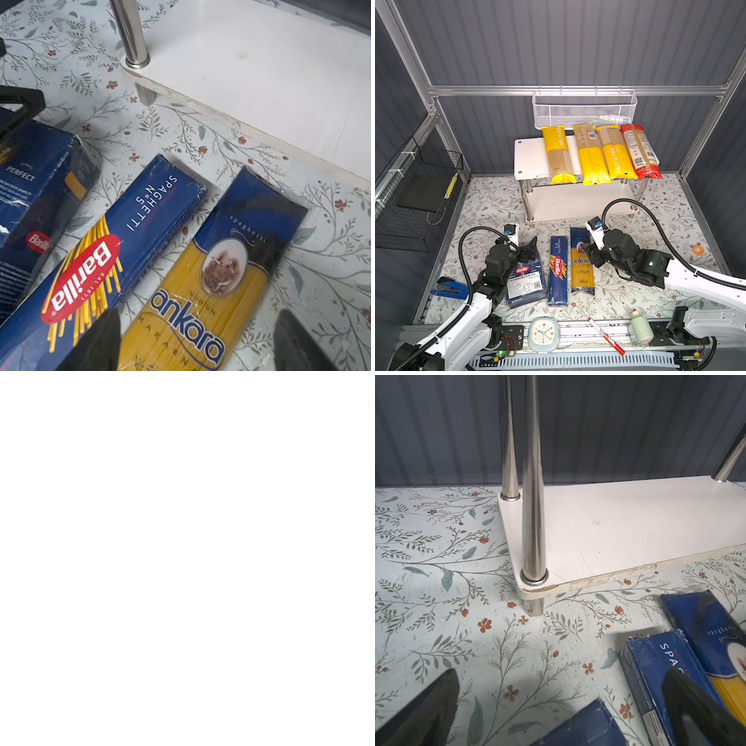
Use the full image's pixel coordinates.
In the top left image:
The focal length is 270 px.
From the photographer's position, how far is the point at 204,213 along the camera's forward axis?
0.315 meters

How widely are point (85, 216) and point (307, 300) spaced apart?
249 mm

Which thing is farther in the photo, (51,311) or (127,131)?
(127,131)

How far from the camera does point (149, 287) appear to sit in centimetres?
28.5

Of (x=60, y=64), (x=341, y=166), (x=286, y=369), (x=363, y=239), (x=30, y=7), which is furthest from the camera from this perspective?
(x=30, y=7)

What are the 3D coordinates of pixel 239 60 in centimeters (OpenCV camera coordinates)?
(6.7, -14.5, 32.6)

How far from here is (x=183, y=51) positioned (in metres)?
0.337

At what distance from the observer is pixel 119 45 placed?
0.447 metres

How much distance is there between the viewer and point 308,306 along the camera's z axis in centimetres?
26.7

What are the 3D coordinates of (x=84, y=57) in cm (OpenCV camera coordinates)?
(-16.0, -19.3, 43.7)

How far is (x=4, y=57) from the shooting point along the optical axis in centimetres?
44.5

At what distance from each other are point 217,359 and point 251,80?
0.268 m

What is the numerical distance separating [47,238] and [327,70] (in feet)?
1.152

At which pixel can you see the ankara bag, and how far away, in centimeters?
(202, 261), 26.7 centimeters

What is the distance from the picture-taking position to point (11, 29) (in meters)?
0.475

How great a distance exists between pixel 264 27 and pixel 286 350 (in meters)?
0.368

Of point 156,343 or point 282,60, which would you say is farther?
point 282,60

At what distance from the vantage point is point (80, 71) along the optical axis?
424 mm
